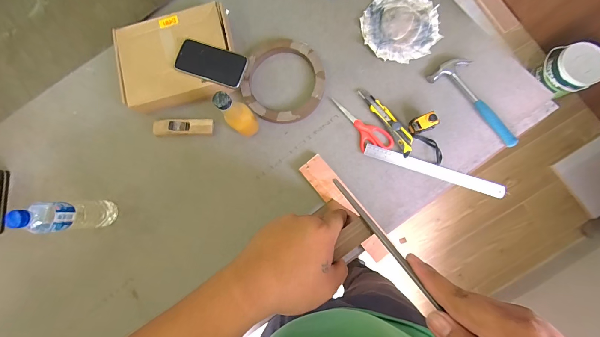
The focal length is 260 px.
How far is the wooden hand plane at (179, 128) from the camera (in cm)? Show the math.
Edges: (152, 128), (213, 126)
Real size across the view ≈ 14.7 cm
Size in pixels = √((213 − 152)² + (128 − 126)²) = 61 px
Distance from the camera = focal length × real size / size in pixels = 260 × 14.7 / 61 = 62.7 cm
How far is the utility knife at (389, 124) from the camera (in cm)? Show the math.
Edges: (359, 89), (409, 155)
Real size across the view ≈ 19.3 cm
Size in pixels = √((409 − 359)² + (155 − 89)²) = 83 px
Distance from the camera = focal length × real size / size in pixels = 260 × 19.3 / 83 = 60.5 cm
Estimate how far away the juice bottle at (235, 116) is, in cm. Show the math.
Edges: (215, 93), (256, 133)
Real size across the view ≈ 11.9 cm
Size in pixels = √((256 − 215)² + (133 − 93)²) = 57 px
Distance from the camera = focal length × real size / size in pixels = 260 × 11.9 / 57 = 54.3 cm
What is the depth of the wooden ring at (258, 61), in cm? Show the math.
Edges: (241, 82), (325, 82)
Real size across the view ≈ 20.4 cm
Size in pixels = 325 − 241 = 84 px
Distance from the camera = focal length × real size / size in pixels = 260 × 20.4 / 84 = 63.1 cm
